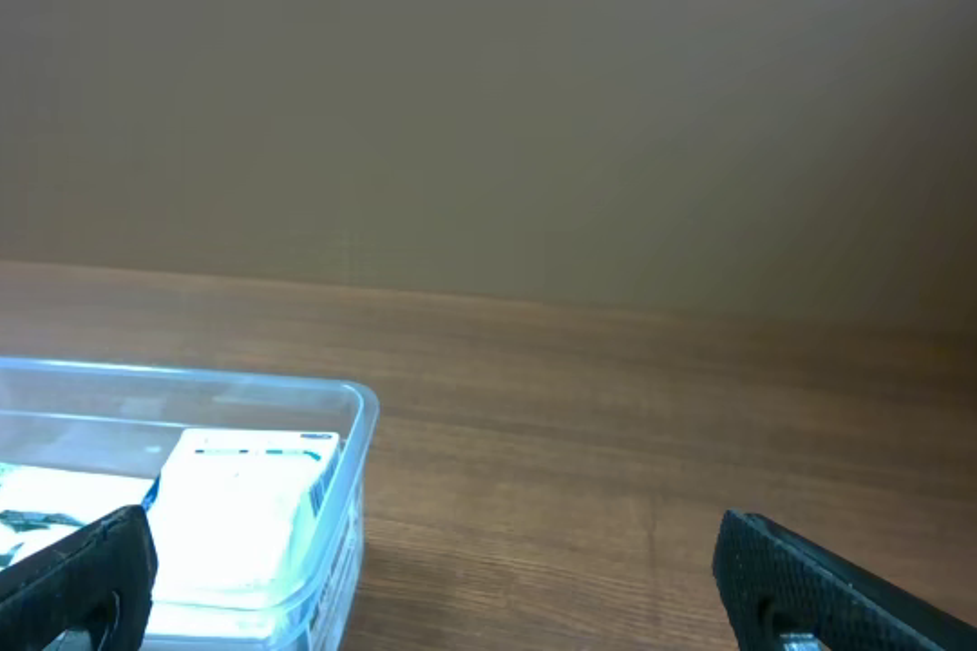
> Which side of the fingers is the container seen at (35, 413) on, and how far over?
226 mm to the left
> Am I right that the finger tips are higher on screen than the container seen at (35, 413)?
no
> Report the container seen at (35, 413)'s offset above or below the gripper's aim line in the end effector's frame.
103 mm down
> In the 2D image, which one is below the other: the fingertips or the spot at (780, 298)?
the fingertips
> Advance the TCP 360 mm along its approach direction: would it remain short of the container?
no
